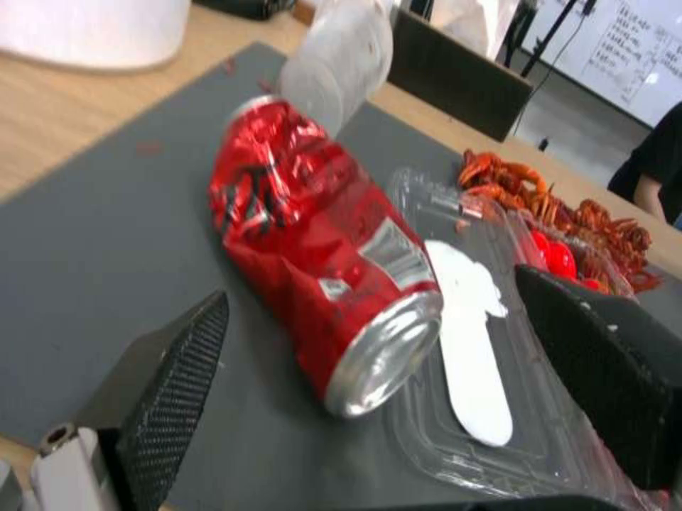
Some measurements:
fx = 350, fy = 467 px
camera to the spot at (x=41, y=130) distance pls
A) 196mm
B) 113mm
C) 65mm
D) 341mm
A)
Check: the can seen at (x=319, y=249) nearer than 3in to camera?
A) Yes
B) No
B)
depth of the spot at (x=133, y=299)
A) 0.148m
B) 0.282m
A)
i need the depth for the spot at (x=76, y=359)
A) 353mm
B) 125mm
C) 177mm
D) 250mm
B)
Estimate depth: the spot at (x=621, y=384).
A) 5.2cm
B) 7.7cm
B)
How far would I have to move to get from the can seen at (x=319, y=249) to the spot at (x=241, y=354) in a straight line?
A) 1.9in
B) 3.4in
A)
